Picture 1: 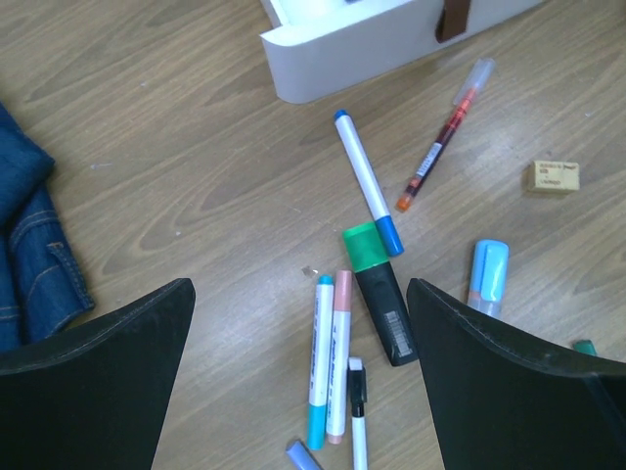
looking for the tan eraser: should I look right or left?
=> right
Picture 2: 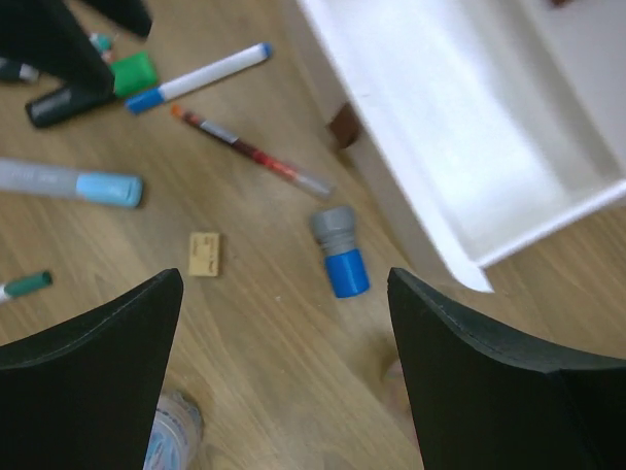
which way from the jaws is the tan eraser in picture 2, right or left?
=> left
